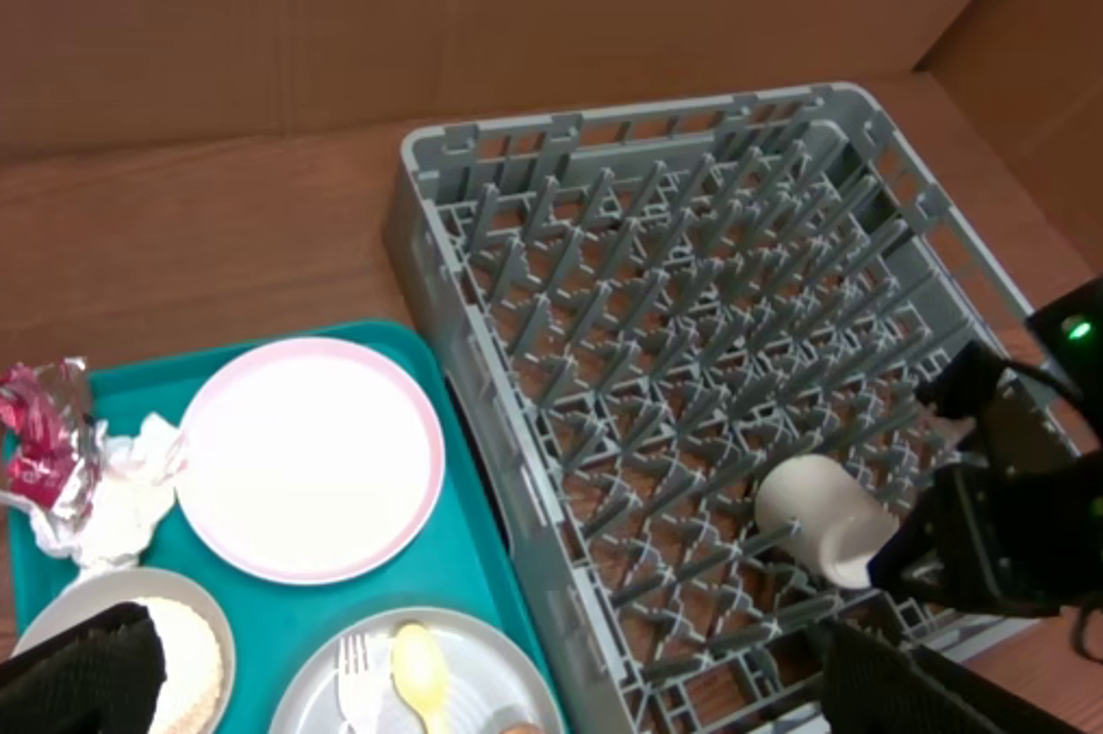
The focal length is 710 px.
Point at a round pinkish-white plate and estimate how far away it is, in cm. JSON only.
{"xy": [311, 478], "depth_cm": 50.6}
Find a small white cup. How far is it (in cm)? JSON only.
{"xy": [808, 489], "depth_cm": 49.3}
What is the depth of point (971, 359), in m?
0.369
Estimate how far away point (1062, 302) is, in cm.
29.2
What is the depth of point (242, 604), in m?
0.462
